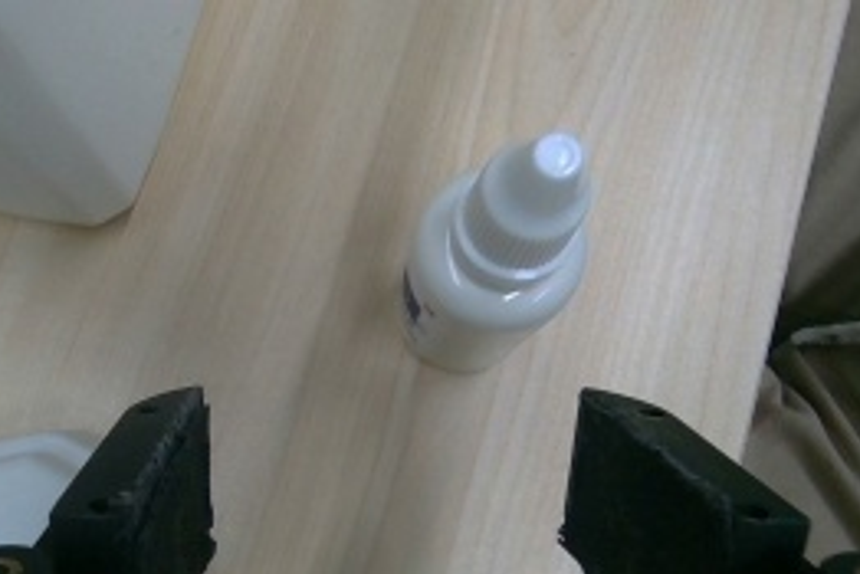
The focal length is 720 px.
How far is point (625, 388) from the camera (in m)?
0.172
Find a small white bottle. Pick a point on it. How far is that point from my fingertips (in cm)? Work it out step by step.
Where the fingertips would meet: at (389, 441), depth ≈ 11.4 cm
Small white bottle: at (494, 267), depth ≈ 11.3 cm
Forward = object depth − fingertip depth = 11.3 − 11.4 = -0.1 cm
Right of the fingertips ≈ 1.7 cm
Down from the fingertips ≈ -2.8 cm
Total distance = √(forward² + right² + down²) = √((-0.1)² + 1.7² + (-2.8)²) = 3.3 cm
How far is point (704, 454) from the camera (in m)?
0.082
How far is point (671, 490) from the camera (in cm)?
8.0
